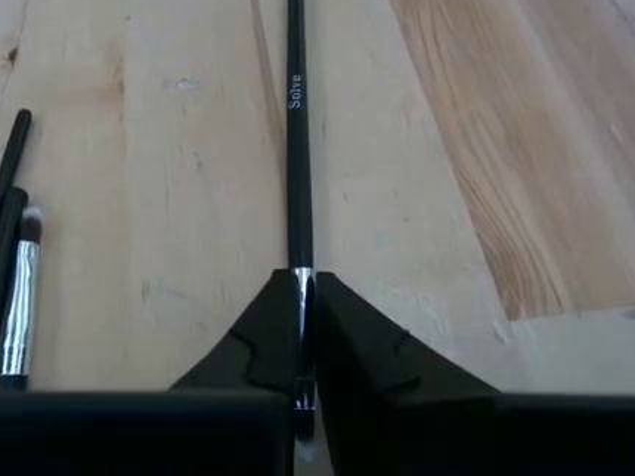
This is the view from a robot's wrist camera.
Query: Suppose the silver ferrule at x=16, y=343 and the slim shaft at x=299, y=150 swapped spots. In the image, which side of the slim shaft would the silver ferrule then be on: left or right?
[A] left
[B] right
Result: B
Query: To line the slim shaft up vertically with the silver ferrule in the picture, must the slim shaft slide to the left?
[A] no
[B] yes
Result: B
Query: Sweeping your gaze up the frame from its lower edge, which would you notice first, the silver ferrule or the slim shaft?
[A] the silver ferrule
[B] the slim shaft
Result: A
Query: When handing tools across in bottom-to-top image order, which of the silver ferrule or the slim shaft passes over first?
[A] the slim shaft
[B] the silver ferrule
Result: B
